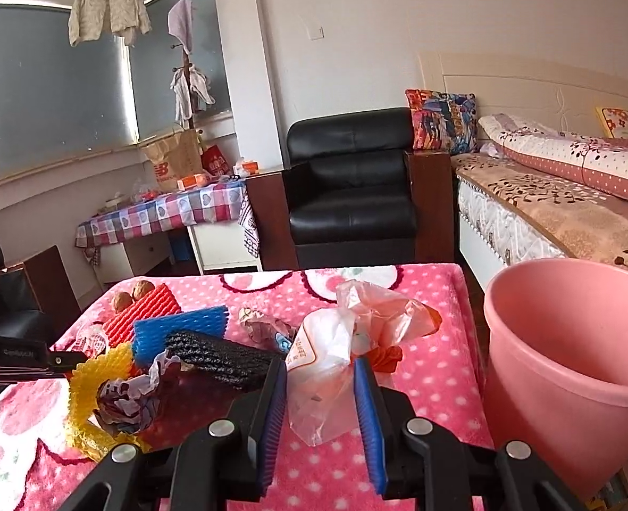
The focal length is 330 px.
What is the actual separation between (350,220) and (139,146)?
6.452 ft

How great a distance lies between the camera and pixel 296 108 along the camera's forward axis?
77.63 inches

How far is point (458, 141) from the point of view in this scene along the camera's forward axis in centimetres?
156.6

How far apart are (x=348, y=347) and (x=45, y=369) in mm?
233

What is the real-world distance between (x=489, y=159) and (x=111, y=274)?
227.3 centimetres

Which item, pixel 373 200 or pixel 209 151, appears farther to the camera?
pixel 209 151

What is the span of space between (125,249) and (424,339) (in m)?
1.99

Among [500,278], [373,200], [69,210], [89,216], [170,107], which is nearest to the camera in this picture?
[500,278]

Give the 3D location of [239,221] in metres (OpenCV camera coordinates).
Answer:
(-0.347, -0.161, 1.505)

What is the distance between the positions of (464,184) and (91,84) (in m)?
2.54

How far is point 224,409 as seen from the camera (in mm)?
224

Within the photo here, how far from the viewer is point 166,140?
1786 mm

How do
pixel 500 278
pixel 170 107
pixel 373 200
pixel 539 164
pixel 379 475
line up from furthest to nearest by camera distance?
pixel 170 107 → pixel 373 200 → pixel 539 164 → pixel 500 278 → pixel 379 475

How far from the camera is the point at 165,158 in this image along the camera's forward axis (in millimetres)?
1791

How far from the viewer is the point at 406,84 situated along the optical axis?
1746mm

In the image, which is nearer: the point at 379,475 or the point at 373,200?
the point at 379,475

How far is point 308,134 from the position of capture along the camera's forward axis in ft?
6.08

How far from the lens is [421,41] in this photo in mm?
1620

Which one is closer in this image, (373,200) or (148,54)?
(373,200)

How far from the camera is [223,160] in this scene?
2171 millimetres

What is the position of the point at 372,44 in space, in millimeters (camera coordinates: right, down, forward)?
(349, -1317, 1713)

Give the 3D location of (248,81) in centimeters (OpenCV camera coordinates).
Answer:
(-42.4, -112.4, 187.2)

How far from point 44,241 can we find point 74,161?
0.58 m
